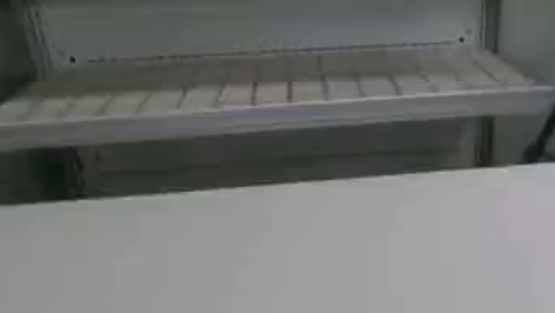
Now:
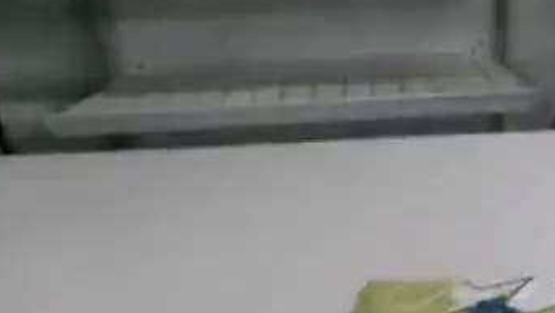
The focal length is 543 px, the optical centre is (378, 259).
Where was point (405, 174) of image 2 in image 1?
[482, 238]
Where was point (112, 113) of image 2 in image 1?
[39, 123]
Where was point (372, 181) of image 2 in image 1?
[439, 252]
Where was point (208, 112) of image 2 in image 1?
[163, 119]
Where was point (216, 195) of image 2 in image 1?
[214, 288]
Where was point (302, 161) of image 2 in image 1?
[325, 217]
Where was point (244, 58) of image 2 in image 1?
[198, 48]
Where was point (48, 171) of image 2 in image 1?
out of view
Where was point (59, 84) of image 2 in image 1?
out of view
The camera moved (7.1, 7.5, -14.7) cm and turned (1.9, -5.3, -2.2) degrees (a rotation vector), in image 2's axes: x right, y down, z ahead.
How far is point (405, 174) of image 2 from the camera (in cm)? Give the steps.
Match in image 1: (482, 238)
Lens distortion: small
With the camera's turn undone = (482, 238) rotated by (-1.9, 5.3, 2.2) degrees = (535, 261)
Disparity in x = 535 − 405 = 130 px
Pixels from centre = 535 − 378 = 157 px
Depth = (focal length × move right − pixels from centre × move ahead) ÷ disparity = (543 × 7.1 − 157 × (-14.7)) ÷ 130 = (3855.3 − (-2307.9)) ÷ 130 = 6163.2 ÷ 130 = 47.4 cm
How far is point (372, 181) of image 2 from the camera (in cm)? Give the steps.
Match in image 1: (439, 252)
Lens distortion: small
With the camera's turn undone = (439, 252) rotated by (-1.9, 5.3, 2.2) degrees = (490, 273)
Disparity in x = 490 − 372 = 118 px
Pixels from centre = 490 − 378 = 112 px
Depth = (focal length × move right − pixels from centre × move ahead) ÷ disparity = (543 × 7.1 − 112 × (-14.7)) ÷ 118 = (3855.3 − (-1646.4)) ÷ 118 = 5501.7 ÷ 118 = 46.6 cm
